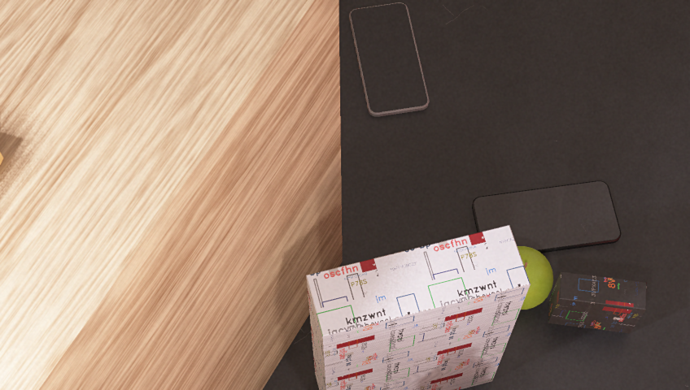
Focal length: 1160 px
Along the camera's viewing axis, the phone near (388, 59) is 55.3 inches out.
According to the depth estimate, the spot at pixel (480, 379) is 48.0 inches from the camera.
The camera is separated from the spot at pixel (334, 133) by 39.8 inches.
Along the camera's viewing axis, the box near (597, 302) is 47.1 inches out.
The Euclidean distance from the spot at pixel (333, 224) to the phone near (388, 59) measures 12.2 inches.
